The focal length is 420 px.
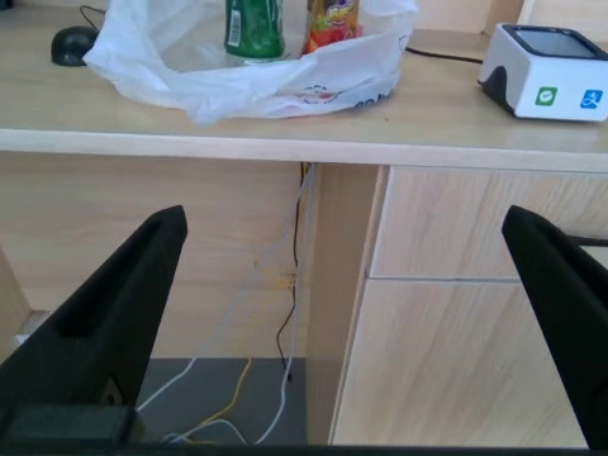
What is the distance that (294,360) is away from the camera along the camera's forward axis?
48.13 inches

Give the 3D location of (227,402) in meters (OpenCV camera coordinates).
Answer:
(-0.214, 0.489, 1.145)

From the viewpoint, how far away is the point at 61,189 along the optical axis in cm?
90.8

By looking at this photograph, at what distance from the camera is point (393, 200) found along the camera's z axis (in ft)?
1.237

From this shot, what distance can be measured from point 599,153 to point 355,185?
9.35 inches

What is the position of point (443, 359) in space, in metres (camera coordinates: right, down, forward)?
(0.186, 0.175, 0.537)

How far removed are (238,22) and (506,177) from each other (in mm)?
317

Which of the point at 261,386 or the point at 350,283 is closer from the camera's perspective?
the point at 350,283

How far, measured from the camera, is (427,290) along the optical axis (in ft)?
1.501

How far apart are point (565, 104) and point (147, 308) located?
436 millimetres

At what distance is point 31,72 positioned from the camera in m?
0.449

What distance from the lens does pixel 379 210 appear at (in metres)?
0.390

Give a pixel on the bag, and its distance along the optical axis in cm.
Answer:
[229, 82], 30.2 cm

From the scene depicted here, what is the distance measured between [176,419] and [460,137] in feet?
3.524

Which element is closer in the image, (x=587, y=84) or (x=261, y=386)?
(x=587, y=84)

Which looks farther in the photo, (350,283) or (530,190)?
(350,283)

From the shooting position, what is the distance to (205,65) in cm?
46.5

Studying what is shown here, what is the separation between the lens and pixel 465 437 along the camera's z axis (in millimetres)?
658
